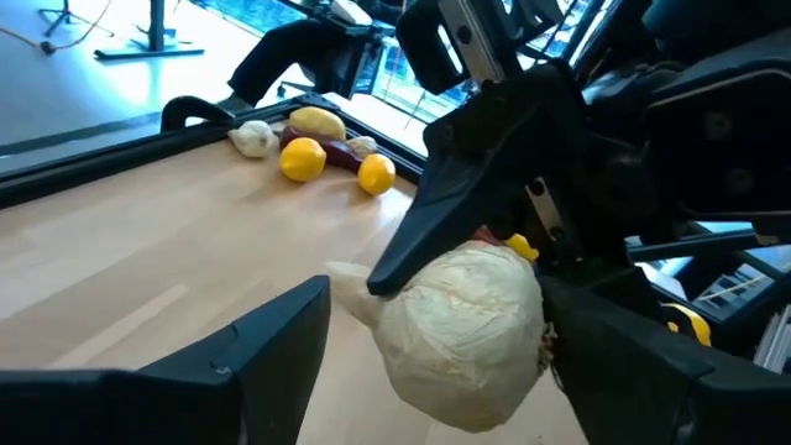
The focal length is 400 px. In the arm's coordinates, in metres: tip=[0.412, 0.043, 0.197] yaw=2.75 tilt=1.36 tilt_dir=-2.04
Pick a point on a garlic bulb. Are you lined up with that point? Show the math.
Garlic bulb: at (460, 331)
Going straight down, the gripper lands: below the image
Offset right in the image ~ -0.001 m
Offset up in the image ~ -0.022 m, ignoring height (the point only appears above the landing spot because of the viewpoint)
Image right, in the arm's axes = (cos(yaw), sin(yaw)) = (cos(2.75), sin(2.75)) = (-0.924, 0.382)
Image up, in the arm's axes = (-sin(yaw), cos(yaw)) = (-0.382, -0.924)
Move = offset right * image right + offset up * image up = -0.001 * (-0.924, 0.382) + (-0.022) * (-0.382, -0.924) = (0.009, 0.020) m
New position = tip + move = (0.412, 0.043) + (0.009, 0.020) = (0.421, 0.063) m
Distance to move = sqrt(0.009**2 + 0.020**2) = 0.022 m
Lined up (within 0.02 m)? 0.022 >= 0.02, so no
